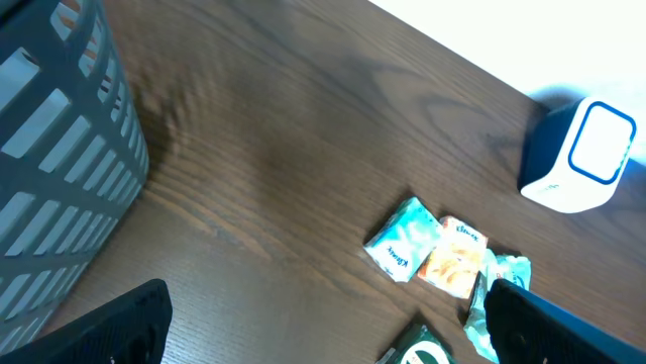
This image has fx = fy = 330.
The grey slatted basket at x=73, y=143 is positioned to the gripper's left.
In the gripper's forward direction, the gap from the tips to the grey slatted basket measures 8 centimeters.
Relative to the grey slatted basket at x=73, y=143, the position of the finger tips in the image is lower.
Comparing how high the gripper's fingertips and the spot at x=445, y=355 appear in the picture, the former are higher.
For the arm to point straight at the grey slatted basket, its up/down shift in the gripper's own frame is 2 centimeters up.
